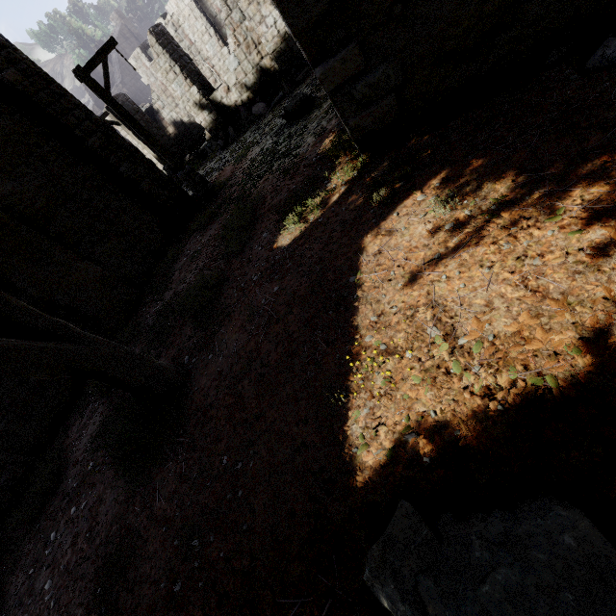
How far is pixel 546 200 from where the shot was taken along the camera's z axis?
2.79 meters

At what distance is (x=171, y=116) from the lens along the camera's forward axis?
72.2 ft

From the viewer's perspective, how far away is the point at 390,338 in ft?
9.77

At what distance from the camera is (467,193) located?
3406mm

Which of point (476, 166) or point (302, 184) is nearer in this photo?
point (476, 166)

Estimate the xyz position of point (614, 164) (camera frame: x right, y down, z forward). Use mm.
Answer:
(2597, -1219, 2609)

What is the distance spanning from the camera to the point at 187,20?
1700cm

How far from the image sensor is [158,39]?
1386cm

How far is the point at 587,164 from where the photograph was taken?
2758 millimetres

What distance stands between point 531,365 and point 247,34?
17.1m

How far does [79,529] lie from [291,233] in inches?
216

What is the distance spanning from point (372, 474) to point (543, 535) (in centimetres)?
108

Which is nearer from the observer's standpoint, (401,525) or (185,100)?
(401,525)

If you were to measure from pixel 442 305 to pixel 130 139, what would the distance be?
21552 mm

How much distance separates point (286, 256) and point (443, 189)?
256 centimetres

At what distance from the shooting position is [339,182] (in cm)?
559

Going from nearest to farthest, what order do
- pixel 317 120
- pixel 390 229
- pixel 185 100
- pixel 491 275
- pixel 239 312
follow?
pixel 491 275
pixel 390 229
pixel 239 312
pixel 317 120
pixel 185 100

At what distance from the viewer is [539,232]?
2658 mm

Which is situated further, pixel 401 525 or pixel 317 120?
pixel 317 120

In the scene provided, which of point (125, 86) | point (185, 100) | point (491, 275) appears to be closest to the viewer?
point (491, 275)

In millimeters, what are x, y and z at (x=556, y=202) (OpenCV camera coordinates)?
(2139, -906, 2648)

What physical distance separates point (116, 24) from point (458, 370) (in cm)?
5578

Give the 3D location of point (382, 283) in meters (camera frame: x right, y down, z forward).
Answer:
(0.83, -0.27, 3.43)
